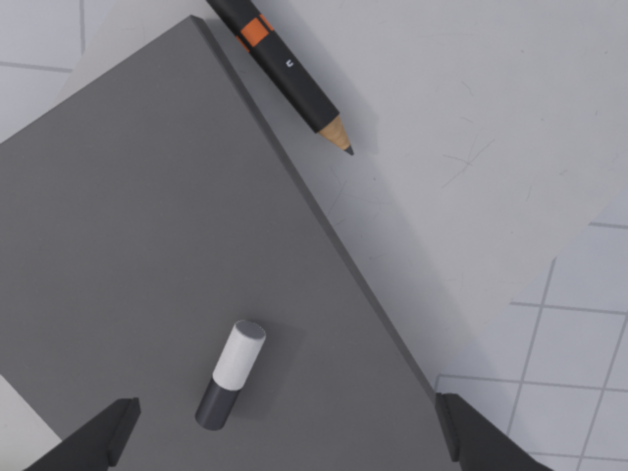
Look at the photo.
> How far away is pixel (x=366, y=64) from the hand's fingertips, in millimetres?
145 mm in a straight line.
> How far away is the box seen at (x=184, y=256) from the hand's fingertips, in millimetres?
99 mm in a straight line.
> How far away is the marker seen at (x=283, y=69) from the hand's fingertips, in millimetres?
130 mm in a straight line.
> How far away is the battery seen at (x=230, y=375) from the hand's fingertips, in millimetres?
87 mm in a straight line.
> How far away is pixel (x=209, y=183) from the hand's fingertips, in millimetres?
102 mm in a straight line.
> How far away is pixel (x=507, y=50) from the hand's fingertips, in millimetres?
170 mm in a straight line.
